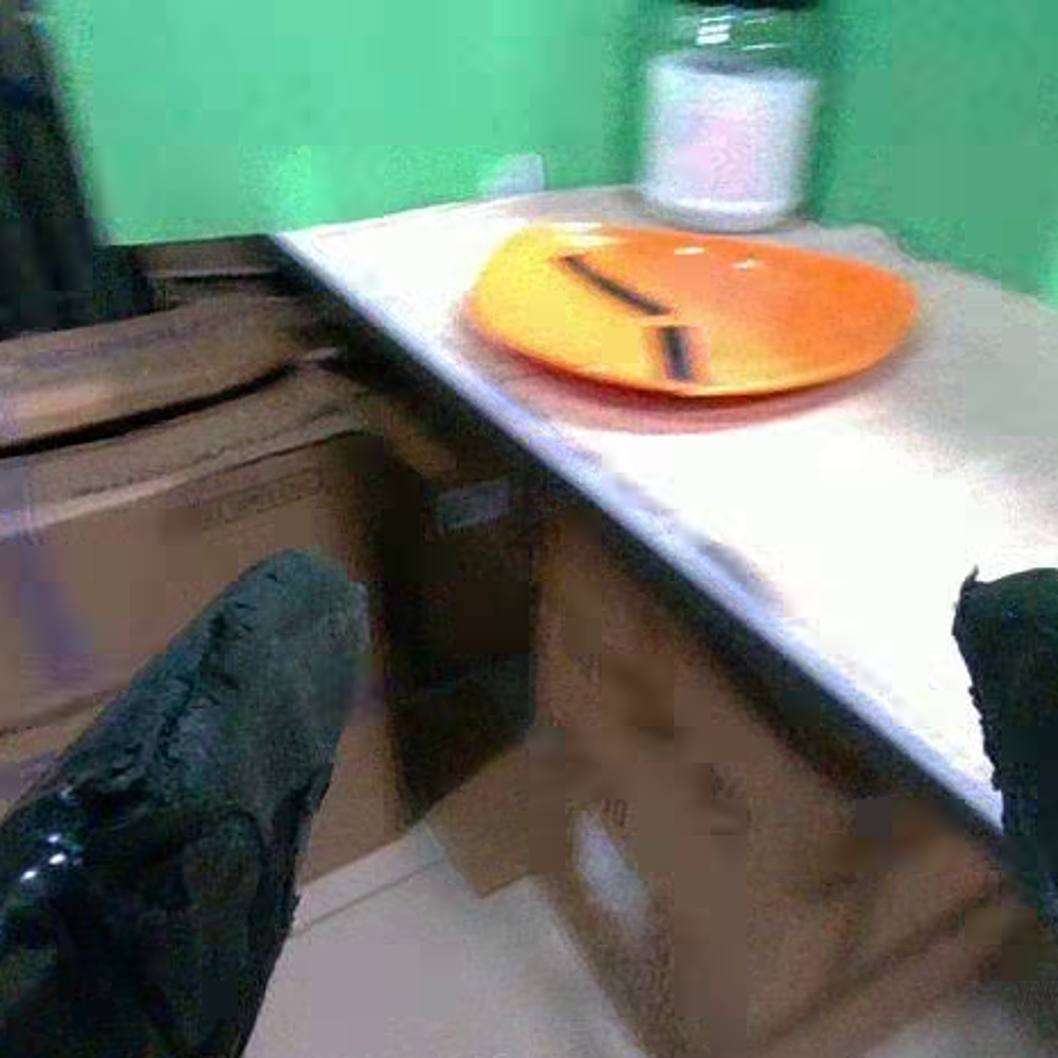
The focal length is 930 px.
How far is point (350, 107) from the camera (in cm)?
56.3
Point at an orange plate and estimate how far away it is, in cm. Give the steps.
Position in the image: (670, 312)
Opposite edges: (475, 288), (901, 341)
Size in pixels = sqrt((901 - 475)**2 + (341 - 288)**2) = 429 px
Physical size ~ 21.0 cm
Distance = focal length * physical size / size in pixels = 930 * 21.0 / 429 = 45.5 cm
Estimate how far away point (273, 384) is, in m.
0.80
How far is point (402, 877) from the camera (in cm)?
94.3
